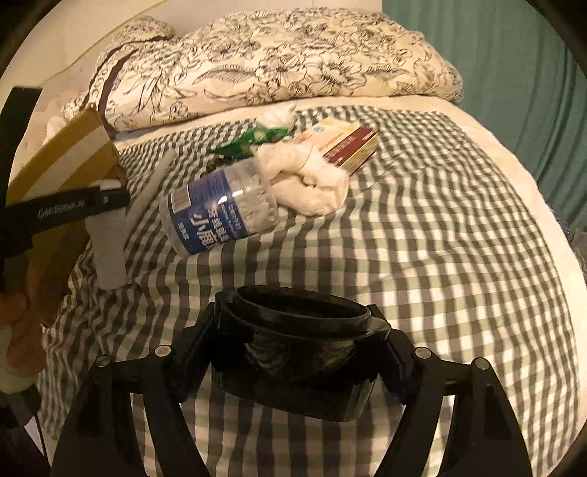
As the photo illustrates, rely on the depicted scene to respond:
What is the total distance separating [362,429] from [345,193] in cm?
17.4

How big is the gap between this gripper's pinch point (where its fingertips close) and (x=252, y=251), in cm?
6.7

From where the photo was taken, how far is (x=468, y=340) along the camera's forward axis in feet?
0.38

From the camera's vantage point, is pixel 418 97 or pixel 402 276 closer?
pixel 402 276

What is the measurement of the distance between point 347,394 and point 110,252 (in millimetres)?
208

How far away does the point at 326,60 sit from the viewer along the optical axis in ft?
1.15

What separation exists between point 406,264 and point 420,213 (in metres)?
0.06

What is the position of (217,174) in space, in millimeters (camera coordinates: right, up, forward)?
(-60, 56, 165)

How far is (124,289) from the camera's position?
0.547 feet

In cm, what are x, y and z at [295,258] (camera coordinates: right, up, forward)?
(0.1, -0.9, 16.9)

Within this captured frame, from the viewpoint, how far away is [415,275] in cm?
15.1

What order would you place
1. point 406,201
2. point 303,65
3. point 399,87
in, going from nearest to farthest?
point 406,201 < point 303,65 < point 399,87

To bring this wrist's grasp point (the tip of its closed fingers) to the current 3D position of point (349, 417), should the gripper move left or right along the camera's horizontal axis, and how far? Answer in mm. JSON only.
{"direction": "right", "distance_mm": 24}

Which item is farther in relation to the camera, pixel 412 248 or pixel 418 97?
pixel 418 97

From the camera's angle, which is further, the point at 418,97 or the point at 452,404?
the point at 418,97

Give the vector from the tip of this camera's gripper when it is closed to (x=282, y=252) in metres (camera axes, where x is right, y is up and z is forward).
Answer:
(-0.010, 0.032, 0.045)

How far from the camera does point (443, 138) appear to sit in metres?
0.26

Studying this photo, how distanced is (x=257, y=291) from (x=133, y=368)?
73 mm

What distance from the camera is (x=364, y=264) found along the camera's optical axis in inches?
6.43

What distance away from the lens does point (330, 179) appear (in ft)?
0.59

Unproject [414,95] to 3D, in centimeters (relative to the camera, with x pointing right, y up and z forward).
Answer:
(30.6, 38.2, 42.0)

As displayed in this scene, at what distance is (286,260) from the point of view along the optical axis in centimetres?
16.9

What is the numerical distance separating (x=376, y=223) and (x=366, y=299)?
7.2 cm

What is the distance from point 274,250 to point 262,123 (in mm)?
185

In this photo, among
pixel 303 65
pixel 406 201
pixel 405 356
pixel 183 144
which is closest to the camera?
pixel 405 356

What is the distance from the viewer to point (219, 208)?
0.514ft

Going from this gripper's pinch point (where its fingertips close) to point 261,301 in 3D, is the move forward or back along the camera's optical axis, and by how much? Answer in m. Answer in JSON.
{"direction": "back", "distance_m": 0.018}
